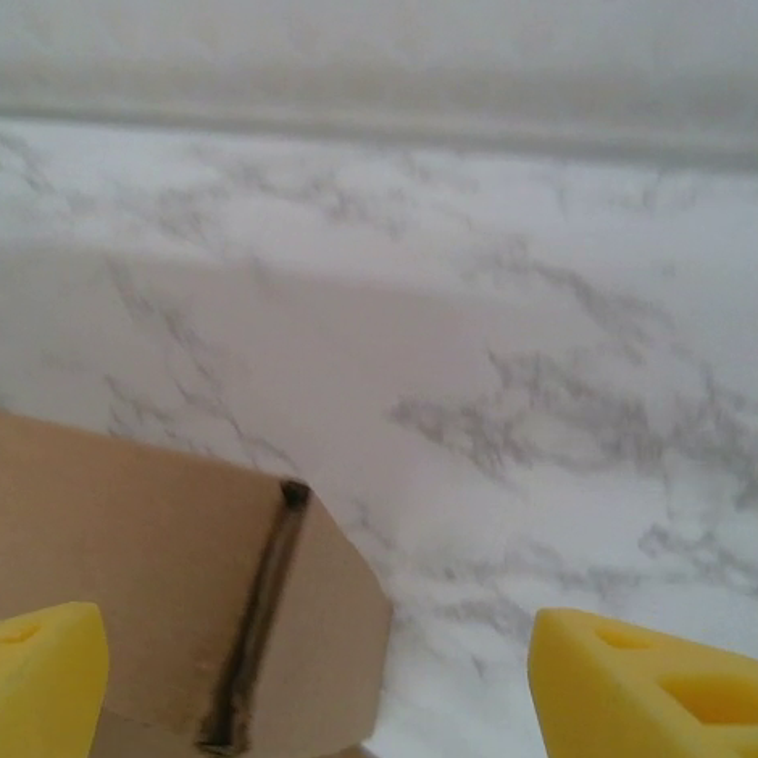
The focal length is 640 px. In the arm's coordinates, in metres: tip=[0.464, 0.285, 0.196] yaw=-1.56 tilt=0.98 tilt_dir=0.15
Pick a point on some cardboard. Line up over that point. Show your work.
Cardboard: at (220, 633)
Going straight down, the gripper lands at: (411, 715)
Error right in the image ≈ -0.027 m
Error up in the image ≈ 0.006 m
Image right, in the arm's axes = (cos(yaw), sin(yaw)) = (cos(-1.56), sin(-1.56)) = (0.011, -1.000)
Image up, in the arm's axes = (-sin(yaw), cos(yaw)) = (1.000, 0.011)
Move = error right × image right + error up × image up = -0.027 × (0.011, -1.000) + 0.006 × (1.000, 0.011) = (0.006, 0.027) m
Goal = tip + move = (0.464, 0.285) + (0.006, 0.027) = (0.470, 0.312) m
Length of the move = √(0.006² + 0.027²) = 0.028 m
Lined up before the move (within 0.02 m)? 0.028 ≥ 0.02, so no
